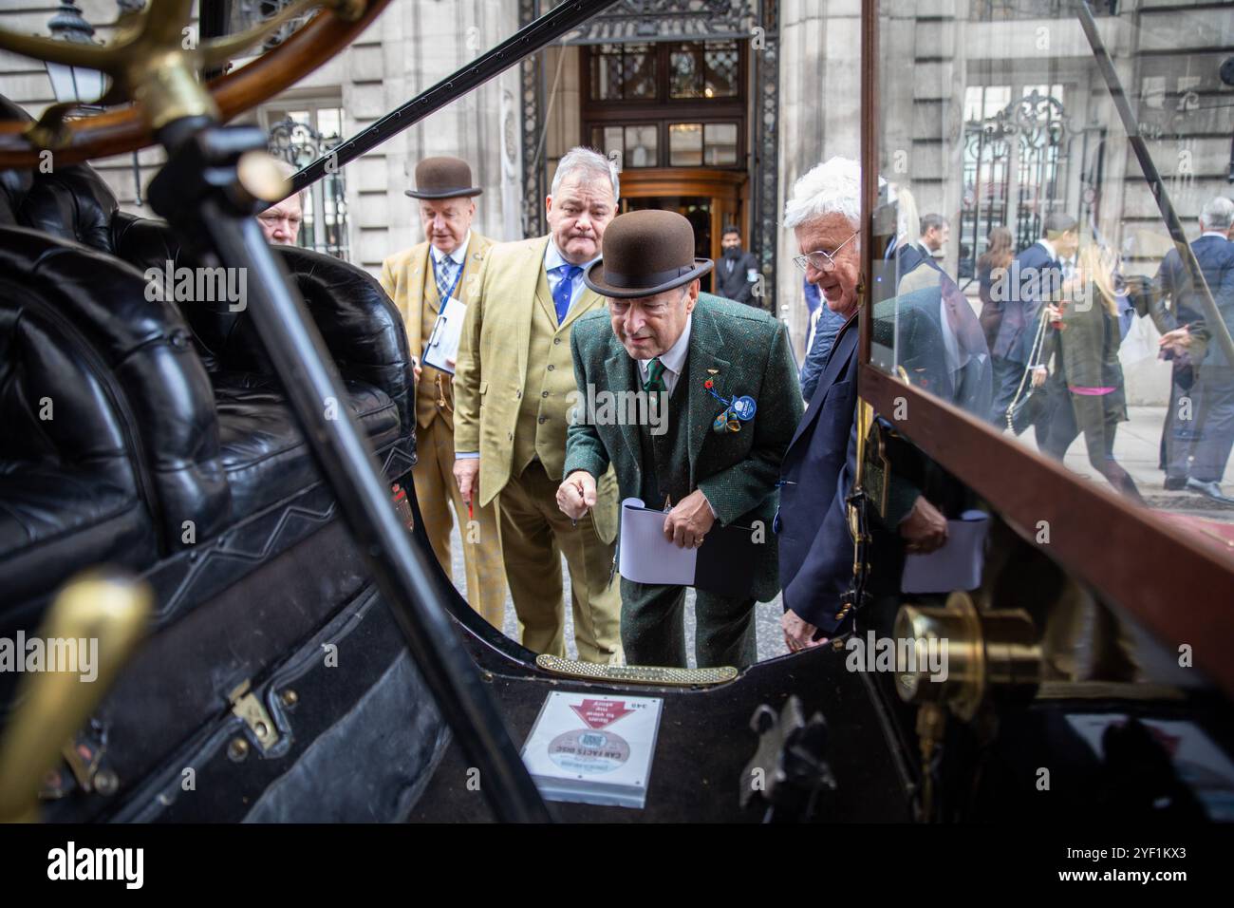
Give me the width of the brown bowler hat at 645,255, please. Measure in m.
0.25 m

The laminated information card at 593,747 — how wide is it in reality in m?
0.22 m

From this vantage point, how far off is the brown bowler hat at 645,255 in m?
2.37 m

